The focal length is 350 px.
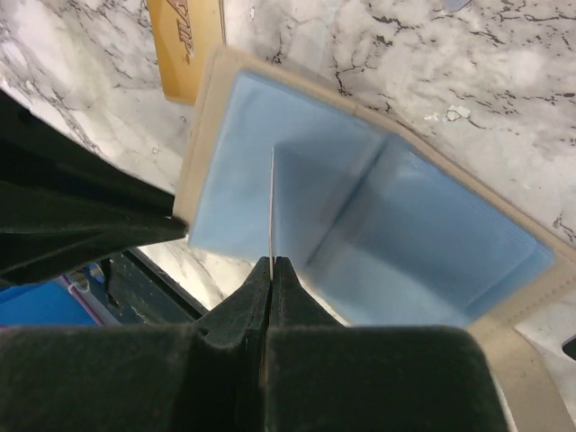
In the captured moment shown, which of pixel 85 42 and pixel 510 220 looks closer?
pixel 510 220

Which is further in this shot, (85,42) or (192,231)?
(85,42)

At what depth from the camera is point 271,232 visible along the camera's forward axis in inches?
6.55

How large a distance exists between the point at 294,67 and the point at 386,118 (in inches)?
1.86

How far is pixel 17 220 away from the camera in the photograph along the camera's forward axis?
120 millimetres

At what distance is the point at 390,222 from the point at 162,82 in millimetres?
156

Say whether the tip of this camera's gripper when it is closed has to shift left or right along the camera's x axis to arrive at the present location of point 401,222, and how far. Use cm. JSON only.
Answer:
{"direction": "right", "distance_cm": 5.0}

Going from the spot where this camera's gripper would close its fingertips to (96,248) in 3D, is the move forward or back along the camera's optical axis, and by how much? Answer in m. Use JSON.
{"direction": "forward", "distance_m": 0.023}

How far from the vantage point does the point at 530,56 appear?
0.11 metres

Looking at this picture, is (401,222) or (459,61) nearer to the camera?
(459,61)

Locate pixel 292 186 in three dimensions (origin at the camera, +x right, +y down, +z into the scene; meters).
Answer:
(0.001, -0.014, 0.154)

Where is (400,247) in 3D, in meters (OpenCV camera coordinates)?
(0.045, 0.012, 0.144)

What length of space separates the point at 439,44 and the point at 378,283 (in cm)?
9.7

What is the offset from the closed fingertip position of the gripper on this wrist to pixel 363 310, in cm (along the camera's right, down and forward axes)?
(4.1, 2.5, 1.9)

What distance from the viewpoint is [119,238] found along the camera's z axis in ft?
0.56

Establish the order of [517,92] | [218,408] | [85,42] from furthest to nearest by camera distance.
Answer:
[85,42] → [517,92] → [218,408]

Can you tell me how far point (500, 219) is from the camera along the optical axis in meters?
0.12

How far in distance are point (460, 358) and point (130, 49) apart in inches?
9.69

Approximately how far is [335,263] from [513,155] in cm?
8.4

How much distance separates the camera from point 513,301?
0.446 feet

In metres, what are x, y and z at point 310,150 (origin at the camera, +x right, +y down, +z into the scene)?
(0.008, -0.027, 0.143)

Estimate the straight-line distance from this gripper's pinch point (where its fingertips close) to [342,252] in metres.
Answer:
0.03

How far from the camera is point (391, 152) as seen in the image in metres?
0.14

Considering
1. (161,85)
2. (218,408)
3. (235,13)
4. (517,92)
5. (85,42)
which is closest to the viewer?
(218,408)

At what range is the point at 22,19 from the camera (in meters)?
0.28

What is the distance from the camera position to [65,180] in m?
0.14
